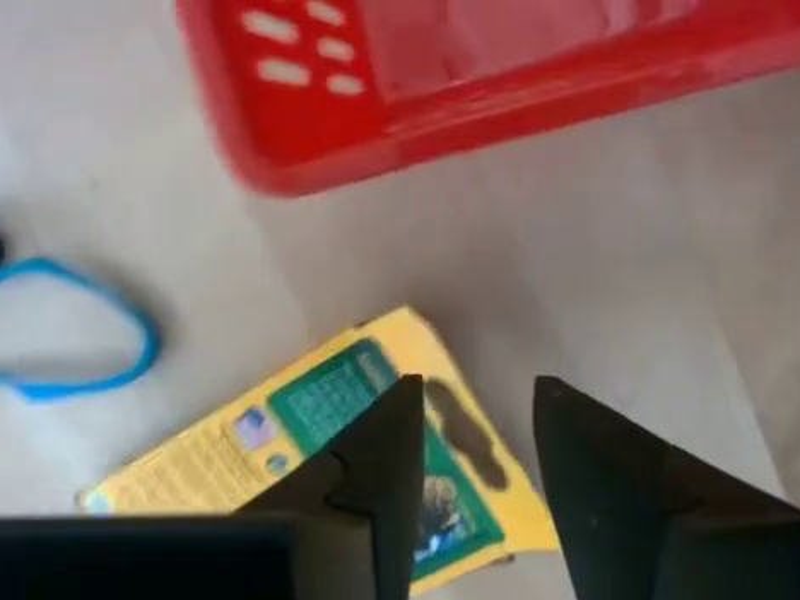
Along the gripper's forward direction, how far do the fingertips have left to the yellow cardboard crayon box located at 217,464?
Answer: 1.8 cm ahead.
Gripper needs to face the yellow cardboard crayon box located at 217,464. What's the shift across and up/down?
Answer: Shift it 6.4 cm left and 2.9 cm down.
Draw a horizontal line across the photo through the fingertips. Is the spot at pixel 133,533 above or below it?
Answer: The spot at pixel 133,533 appears below the fingertips in the photo.
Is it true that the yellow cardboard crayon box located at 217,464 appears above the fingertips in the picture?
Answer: No.
